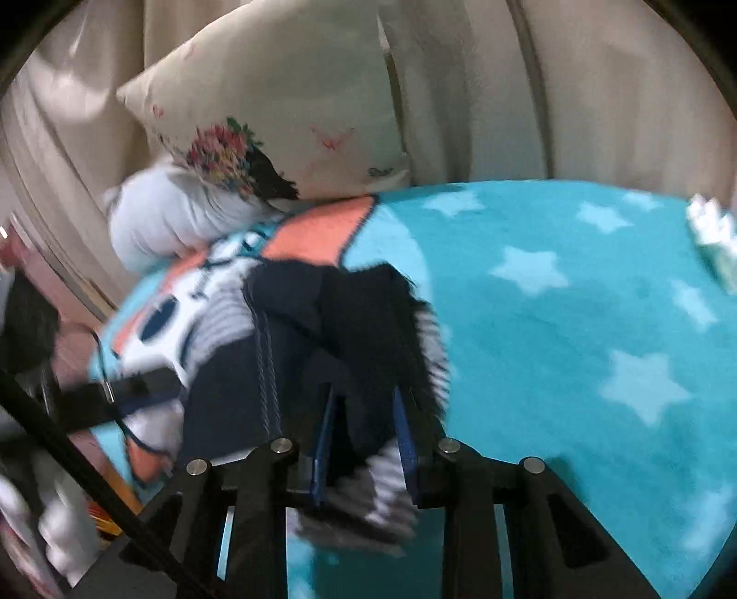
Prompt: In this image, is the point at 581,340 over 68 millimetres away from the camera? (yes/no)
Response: yes

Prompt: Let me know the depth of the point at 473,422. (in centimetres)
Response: around 12.8 centimetres

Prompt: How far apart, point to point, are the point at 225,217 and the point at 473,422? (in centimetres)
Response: around 40.1 centimetres

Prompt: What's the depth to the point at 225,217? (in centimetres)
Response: around 36.6 centimetres

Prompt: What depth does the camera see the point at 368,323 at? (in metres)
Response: around 0.132 metres

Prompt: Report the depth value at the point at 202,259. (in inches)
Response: around 15.4 inches

